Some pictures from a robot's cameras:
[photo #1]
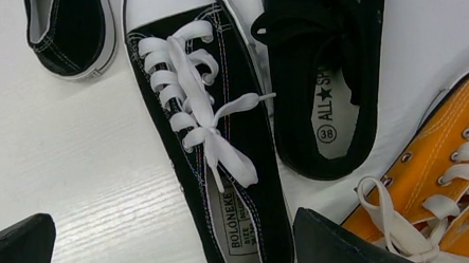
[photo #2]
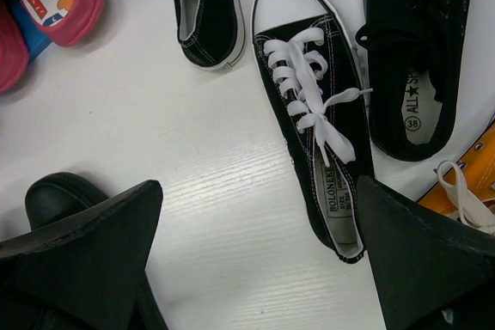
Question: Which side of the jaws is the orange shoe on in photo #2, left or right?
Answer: Right.

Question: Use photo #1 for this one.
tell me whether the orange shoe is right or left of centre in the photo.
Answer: Right.

